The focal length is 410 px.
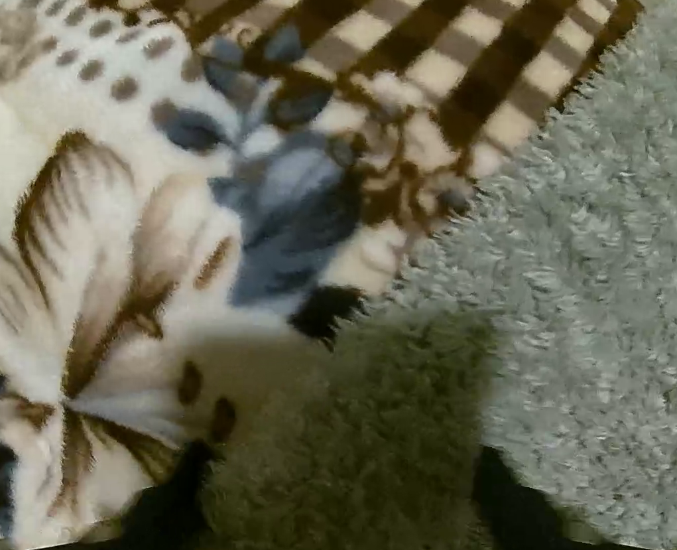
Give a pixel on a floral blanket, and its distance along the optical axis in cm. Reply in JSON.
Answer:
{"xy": [31, 168], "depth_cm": 12.4}

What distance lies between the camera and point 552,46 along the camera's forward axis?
5.11 inches

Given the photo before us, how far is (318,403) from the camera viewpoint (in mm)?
116

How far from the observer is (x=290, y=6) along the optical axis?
130 millimetres

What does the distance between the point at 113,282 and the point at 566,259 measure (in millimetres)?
152

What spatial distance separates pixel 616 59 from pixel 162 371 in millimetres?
220

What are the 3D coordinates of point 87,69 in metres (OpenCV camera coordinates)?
(-0.101, -0.089, 0.128)

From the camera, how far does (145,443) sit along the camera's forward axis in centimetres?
11.8

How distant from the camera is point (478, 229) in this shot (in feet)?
0.405

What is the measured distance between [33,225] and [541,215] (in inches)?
7.13

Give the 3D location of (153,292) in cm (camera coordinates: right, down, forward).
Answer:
(-5.9, 0.4, 12.1)

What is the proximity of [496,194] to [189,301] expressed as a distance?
10.3cm

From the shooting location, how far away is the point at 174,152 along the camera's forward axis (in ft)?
0.408

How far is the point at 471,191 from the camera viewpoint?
12.4cm

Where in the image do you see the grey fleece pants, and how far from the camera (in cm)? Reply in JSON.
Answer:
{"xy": [642, 262], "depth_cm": 12.1}

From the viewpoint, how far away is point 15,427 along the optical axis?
0.384 feet
